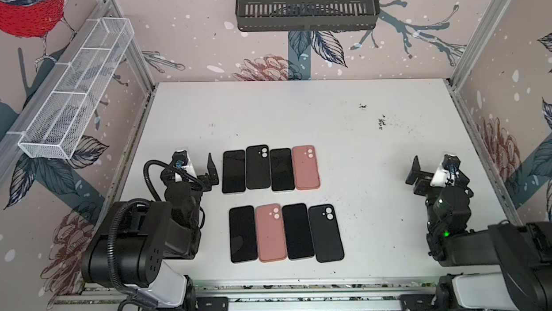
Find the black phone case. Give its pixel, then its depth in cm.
(326, 236), 86.3 cm
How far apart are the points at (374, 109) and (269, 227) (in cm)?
57.1
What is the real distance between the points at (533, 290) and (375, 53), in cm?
90.5
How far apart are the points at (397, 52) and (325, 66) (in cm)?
27.6
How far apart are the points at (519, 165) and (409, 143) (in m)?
0.309
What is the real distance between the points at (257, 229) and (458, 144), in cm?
71.1
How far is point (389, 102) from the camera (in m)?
1.198
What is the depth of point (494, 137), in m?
1.053
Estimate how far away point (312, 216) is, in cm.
90.1
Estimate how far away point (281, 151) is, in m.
1.042
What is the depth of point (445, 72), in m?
1.258
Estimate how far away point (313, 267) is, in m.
0.829
